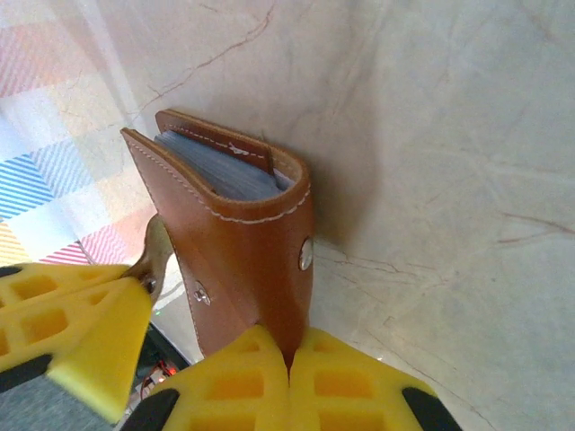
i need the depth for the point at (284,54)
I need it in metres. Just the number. 0.067
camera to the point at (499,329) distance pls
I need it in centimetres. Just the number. 6.1
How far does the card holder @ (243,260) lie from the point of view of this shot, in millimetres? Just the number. 72
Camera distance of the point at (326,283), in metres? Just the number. 0.095
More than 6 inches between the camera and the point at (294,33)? no
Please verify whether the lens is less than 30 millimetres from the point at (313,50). no
